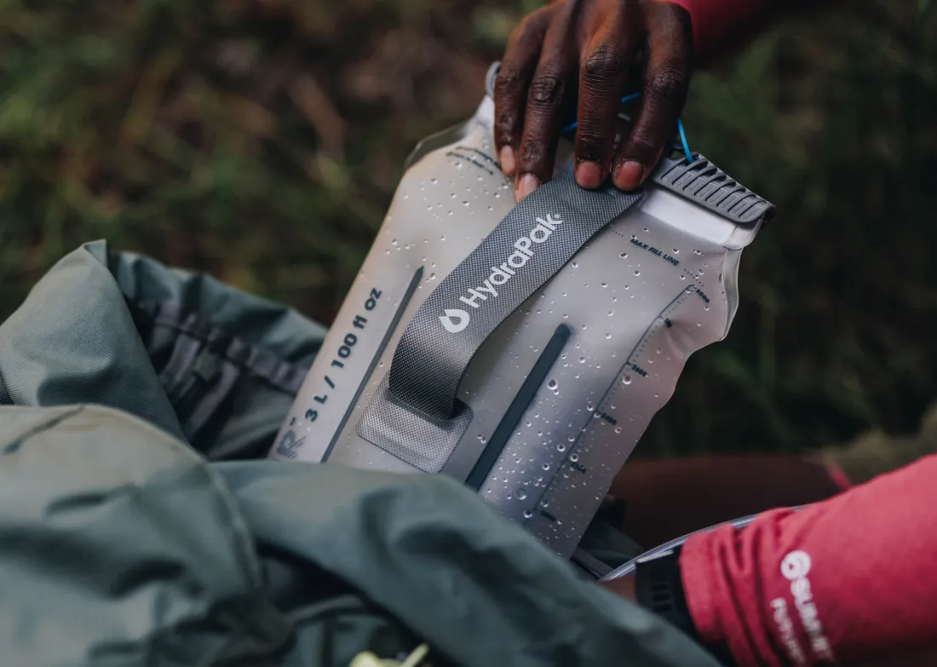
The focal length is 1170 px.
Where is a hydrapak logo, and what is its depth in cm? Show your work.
Pixel: (500, 273)
Endpoints: (446, 330), (558, 215)
Span in the image = sqrt((558 - 446)^2 + (330 - 215)^2) = 161 px
True span ≈ 8.2 cm
Depth = focal length * true span / span in the image = 1170 * 8.2 / 161 = 59.6 cm
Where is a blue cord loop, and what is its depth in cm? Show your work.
Pixel: (678, 129)
Endpoints: (566, 125), (686, 137)
Span in the image = sqrt((686 - 566)^2 + (137 - 125)^2) = 121 px
True span ≈ 6.7 cm
Depth = focal length * true span / span in the image = 1170 * 6.7 / 121 = 64.8 cm
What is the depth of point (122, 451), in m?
0.485
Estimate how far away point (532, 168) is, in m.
0.631
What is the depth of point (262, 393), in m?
0.697
